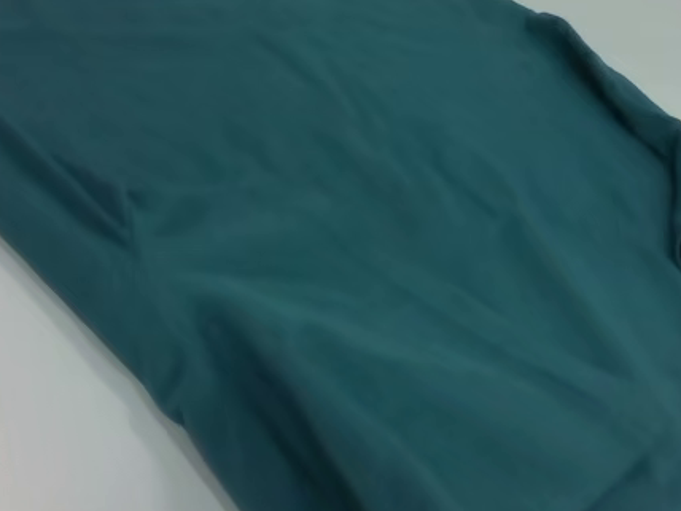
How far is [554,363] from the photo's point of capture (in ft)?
1.157

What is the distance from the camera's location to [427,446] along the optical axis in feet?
0.930

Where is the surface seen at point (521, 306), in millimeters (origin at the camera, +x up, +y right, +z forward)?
(-20, 70, 383)

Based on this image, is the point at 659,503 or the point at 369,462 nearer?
the point at 369,462

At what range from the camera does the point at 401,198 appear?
0.435 metres

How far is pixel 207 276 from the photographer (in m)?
0.337

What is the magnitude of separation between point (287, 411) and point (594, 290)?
0.586ft

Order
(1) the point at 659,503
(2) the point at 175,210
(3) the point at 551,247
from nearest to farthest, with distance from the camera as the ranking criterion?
1. (1) the point at 659,503
2. (2) the point at 175,210
3. (3) the point at 551,247

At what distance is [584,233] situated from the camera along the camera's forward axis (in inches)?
17.93

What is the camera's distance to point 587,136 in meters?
0.558

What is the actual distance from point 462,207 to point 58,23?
22.4 cm

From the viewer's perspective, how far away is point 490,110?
552 millimetres

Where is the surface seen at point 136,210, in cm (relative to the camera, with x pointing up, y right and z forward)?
(1.7, -7.7, 36.4)

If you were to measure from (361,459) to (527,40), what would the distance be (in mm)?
469

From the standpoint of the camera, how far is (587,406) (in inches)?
13.18

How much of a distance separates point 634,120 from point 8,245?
1.281 feet

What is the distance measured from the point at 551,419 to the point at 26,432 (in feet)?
0.542

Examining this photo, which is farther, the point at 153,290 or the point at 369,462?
the point at 153,290

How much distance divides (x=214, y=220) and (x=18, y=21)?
181 millimetres

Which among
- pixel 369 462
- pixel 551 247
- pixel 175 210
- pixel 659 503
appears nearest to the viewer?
pixel 369 462

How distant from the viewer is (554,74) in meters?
0.631

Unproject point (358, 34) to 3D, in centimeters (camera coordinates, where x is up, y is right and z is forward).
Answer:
(13.6, 1.1, 59.7)

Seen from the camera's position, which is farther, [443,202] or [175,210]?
[443,202]
